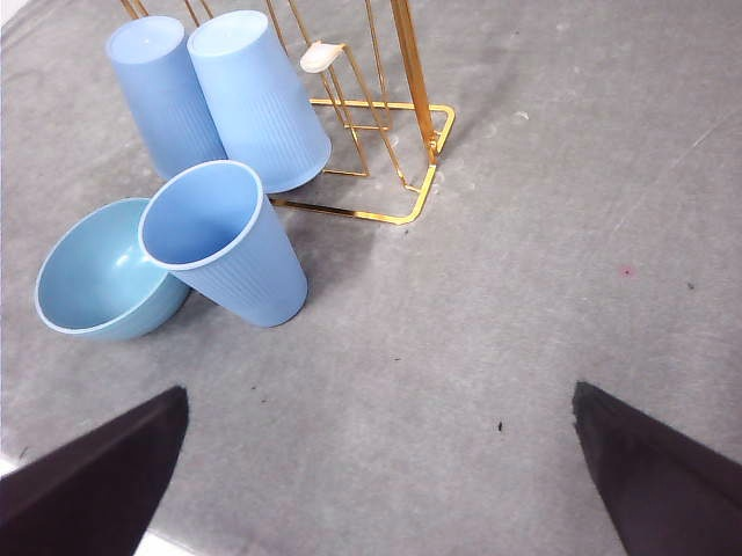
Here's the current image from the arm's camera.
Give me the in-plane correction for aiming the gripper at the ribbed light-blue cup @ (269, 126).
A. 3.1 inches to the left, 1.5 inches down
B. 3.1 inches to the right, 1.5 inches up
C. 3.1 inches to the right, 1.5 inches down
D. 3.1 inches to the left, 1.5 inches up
D.
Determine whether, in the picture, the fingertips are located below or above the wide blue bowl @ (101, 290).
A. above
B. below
B.
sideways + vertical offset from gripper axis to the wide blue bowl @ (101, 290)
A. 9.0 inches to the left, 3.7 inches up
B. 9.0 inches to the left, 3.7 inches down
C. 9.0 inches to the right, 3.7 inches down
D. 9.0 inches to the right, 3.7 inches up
B.
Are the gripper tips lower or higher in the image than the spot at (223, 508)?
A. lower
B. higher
B.
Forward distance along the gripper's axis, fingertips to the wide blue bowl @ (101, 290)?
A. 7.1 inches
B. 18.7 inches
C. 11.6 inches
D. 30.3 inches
C.
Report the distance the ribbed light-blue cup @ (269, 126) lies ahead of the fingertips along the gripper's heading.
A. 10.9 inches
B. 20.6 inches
A.
